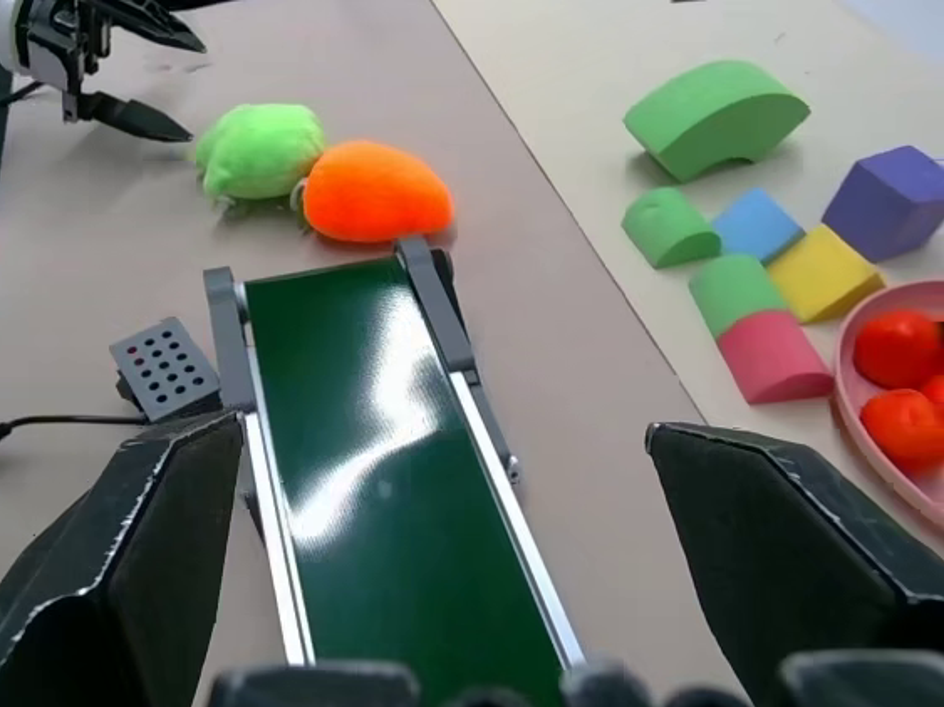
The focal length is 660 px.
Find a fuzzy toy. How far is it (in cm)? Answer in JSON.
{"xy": [264, 146], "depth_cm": 42.5}
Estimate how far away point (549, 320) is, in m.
0.41
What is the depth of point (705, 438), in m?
0.09
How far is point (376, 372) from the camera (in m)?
0.30
